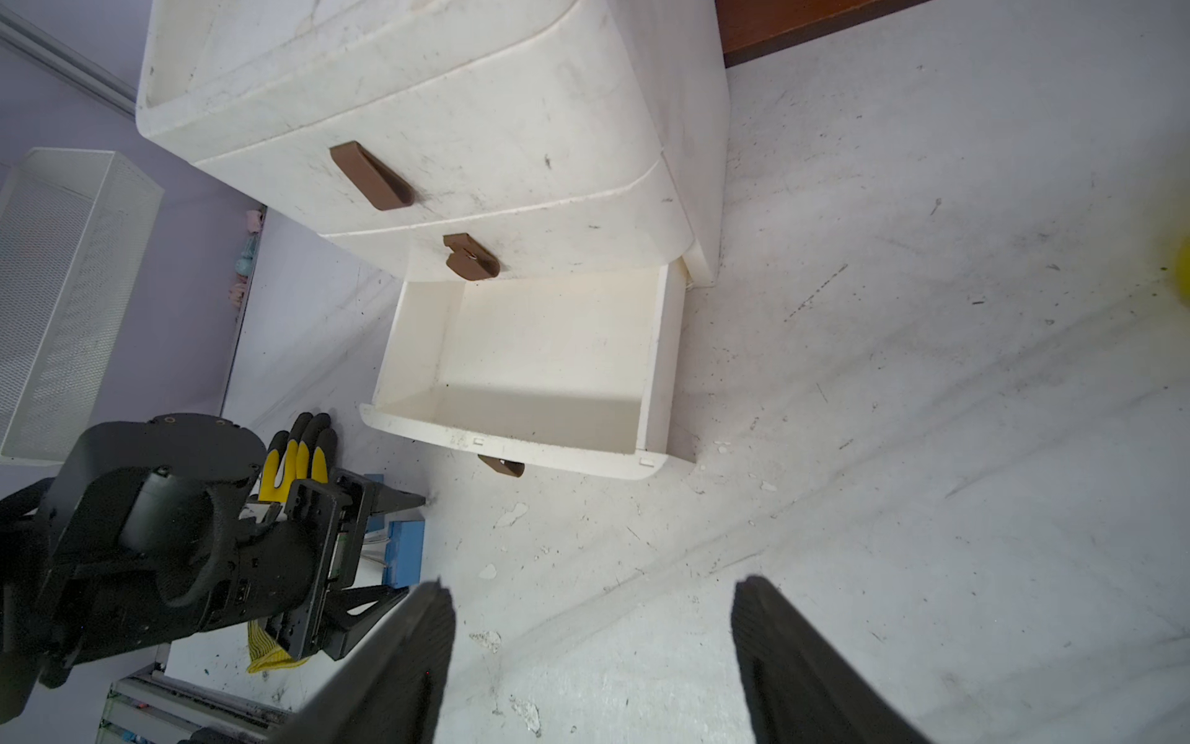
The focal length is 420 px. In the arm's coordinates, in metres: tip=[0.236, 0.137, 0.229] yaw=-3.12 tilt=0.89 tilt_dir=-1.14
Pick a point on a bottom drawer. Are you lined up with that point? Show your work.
Bottom drawer: at (527, 370)
Where the gripper would land if it went straight down: (730, 546)
Offset right in the image ≈ -0.165 m
Offset up in the image ≈ 0.136 m
Image right, in the arm's axes = (cos(yaw), sin(yaw)) = (cos(-3.12), sin(-3.12)) = (-1.000, -0.022)
Image up, in the arm's axes = (-sin(yaw), cos(yaw)) = (0.022, -1.000)
Move = offset right · image right + offset up · image up = -0.165 · (-1.000, -0.022) + 0.136 · (0.022, -1.000) = (0.168, -0.132) m
Target = tip + move = (0.236, 0.137) + (0.168, -0.132) = (0.404, 0.005) m
Distance to move = √(0.168² + (-0.132)²) = 0.214 m
Lined up (within 0.02 m)? 0.214 ≥ 0.02, so no
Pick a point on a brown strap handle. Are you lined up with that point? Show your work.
Brown strap handle: at (386, 190)
Where the gripper would land if it went straight down: (730, 546)
Offset right in the image ≈ -0.116 m
Offset up in the image ≈ 0.157 m
Image right, in the arm's axes = (cos(yaw), sin(yaw)) = (cos(-3.12), sin(-3.12)) = (-1.000, -0.022)
Image up, in the arm's axes = (-sin(yaw), cos(yaw)) = (0.022, -1.000)
Move = offset right · image right + offset up · image up = -0.116 · (-1.000, -0.022) + 0.157 · (0.022, -1.000) = (0.119, -0.154) m
Target = tip + move = (0.236, 0.137) + (0.119, -0.154) = (0.355, -0.017) m
Distance to move = √(0.119² + (-0.154)²) = 0.195 m
Lined up (within 0.02 m)? 0.195 ≥ 0.02, so no
